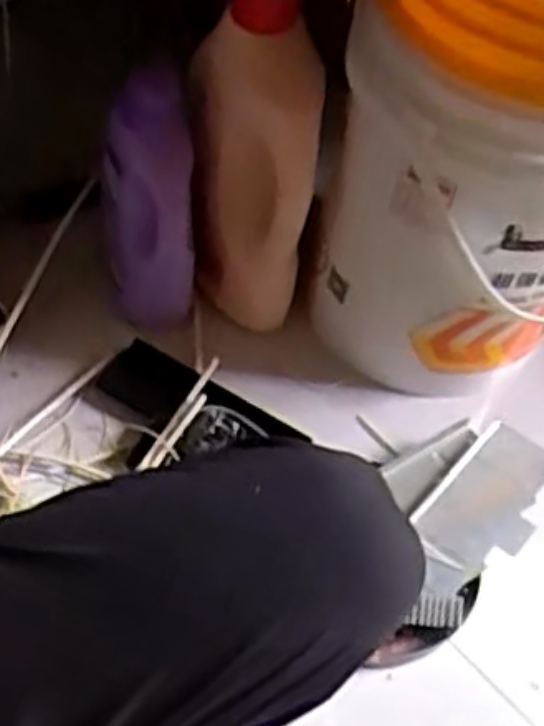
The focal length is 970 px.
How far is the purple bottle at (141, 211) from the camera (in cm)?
93.8
